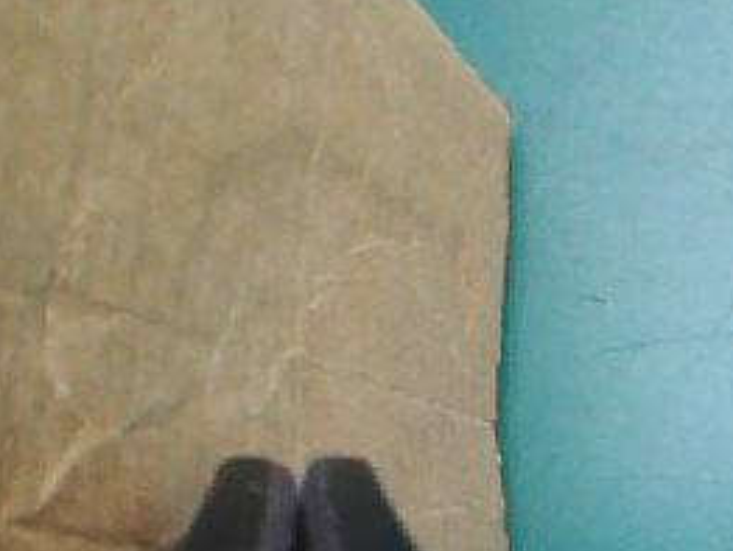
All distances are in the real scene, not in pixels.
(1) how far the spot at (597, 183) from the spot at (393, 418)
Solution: roughly 7.8 centimetres
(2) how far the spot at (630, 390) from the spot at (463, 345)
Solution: roughly 3.6 centimetres
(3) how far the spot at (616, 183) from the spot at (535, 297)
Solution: roughly 2.5 centimetres
